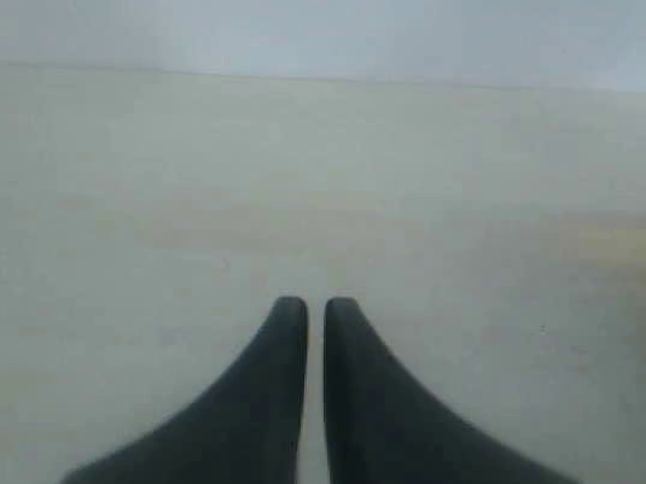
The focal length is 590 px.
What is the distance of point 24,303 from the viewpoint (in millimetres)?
357

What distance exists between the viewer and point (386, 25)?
610mm

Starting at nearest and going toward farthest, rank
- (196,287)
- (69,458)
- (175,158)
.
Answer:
1. (69,458)
2. (196,287)
3. (175,158)

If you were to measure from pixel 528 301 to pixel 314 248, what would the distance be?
140mm

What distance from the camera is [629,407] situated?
30.8 centimetres

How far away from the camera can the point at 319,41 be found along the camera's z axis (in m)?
0.624

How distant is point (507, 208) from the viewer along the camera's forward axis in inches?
17.77

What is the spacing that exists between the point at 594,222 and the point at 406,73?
285mm

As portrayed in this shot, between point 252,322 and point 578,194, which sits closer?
point 252,322

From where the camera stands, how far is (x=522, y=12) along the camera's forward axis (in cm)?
59.4

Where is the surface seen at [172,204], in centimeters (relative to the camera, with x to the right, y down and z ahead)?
(-11.3, -2.8, 44.4)

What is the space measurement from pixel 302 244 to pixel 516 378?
16.2cm

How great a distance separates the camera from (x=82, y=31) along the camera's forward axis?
0.636 m

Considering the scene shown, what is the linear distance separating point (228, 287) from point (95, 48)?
412 millimetres

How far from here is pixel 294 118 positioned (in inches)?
22.37

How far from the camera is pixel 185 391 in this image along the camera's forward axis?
0.309m

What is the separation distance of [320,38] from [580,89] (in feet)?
0.943

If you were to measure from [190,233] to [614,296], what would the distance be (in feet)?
0.916

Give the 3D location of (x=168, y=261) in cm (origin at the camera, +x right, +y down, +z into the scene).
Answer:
(-10.1, 1.2, 39.2)

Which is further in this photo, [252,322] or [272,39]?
[272,39]

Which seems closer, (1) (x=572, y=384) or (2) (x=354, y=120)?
(1) (x=572, y=384)

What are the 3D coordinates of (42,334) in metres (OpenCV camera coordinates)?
(-0.156, 0.051, 0.338)

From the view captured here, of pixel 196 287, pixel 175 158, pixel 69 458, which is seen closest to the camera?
pixel 69 458
